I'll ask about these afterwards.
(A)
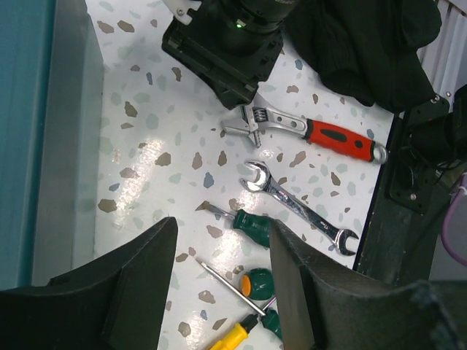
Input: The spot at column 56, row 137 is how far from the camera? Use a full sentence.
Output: The picture puts the spot at column 56, row 137 at a depth of 17.3 centimetres.
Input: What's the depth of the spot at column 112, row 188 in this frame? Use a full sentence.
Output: As far as I can tell, the spot at column 112, row 188 is 30.6 centimetres from the camera.
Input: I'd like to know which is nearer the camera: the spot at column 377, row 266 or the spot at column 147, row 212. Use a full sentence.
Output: In this photo, of the spot at column 377, row 266 and the spot at column 147, row 212, the one closer to the camera is the spot at column 147, row 212.
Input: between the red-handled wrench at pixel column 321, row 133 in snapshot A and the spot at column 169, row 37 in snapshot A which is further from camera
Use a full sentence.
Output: Of the red-handled wrench at pixel column 321, row 133 in snapshot A and the spot at column 169, row 37 in snapshot A, the more distant from the viewpoint is the red-handled wrench at pixel column 321, row 133 in snapshot A.
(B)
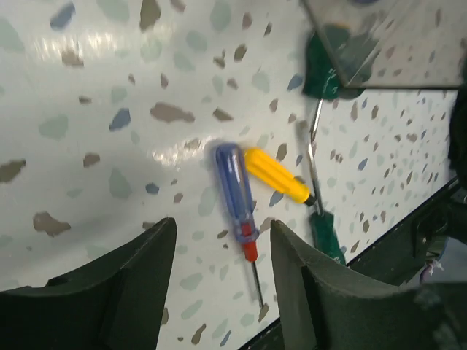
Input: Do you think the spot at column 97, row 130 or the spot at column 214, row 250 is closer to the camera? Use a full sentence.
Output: In the comparison between the spot at column 97, row 130 and the spot at column 214, row 250, the closer to the camera is the spot at column 97, row 130.
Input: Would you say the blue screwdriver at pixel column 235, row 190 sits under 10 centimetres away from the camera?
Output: no
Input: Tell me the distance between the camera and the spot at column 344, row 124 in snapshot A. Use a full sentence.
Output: The spot at column 344, row 124 in snapshot A appears at a camera distance of 40.6 centimetres.
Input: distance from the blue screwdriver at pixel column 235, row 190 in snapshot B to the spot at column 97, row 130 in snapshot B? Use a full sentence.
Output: The segment joining the blue screwdriver at pixel column 235, row 190 in snapshot B and the spot at column 97, row 130 in snapshot B has a length of 10.0 centimetres.
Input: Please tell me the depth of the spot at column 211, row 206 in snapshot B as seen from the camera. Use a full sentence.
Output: The depth of the spot at column 211, row 206 in snapshot B is 22.3 centimetres.
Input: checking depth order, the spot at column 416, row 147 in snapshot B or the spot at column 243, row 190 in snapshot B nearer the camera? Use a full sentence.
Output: Of the spot at column 416, row 147 in snapshot B and the spot at column 243, row 190 in snapshot B, the shallower in depth is the spot at column 243, row 190 in snapshot B.
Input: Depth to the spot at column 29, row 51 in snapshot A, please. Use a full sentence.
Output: The spot at column 29, row 51 in snapshot A is at a depth of 15.5 centimetres.
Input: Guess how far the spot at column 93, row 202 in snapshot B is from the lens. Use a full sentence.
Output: The depth of the spot at column 93, row 202 in snapshot B is 17.3 centimetres.
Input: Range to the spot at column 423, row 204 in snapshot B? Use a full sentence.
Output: The camera is separated from the spot at column 423, row 204 in snapshot B by 46.1 centimetres.
